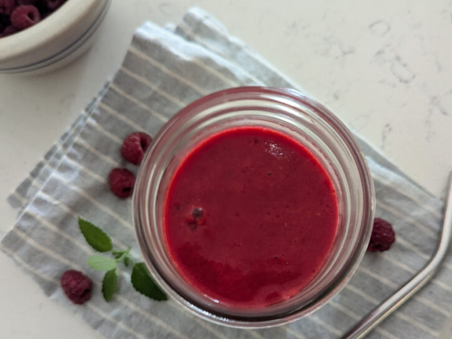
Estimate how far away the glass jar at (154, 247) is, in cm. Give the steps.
Opposite edges: (131, 206), (374, 206)
Actual span ~ 11.8 cm
Span in pixels = 374 - 131 = 243 px
Focal length ~ 540 px
Distance = focal length * actual span / span in pixels = 540 * 11.8 / 243 = 26.2 cm
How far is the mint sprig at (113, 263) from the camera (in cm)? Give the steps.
Opposite edges: (78, 218), (167, 300)
Actual span ~ 6.6 cm
Span in pixels = sqrt((167 - 78)**2 + (300 - 218)**2) = 121 px
Distance = focal length * actual span / span in pixels = 540 * 6.6 / 121 = 29.5 cm
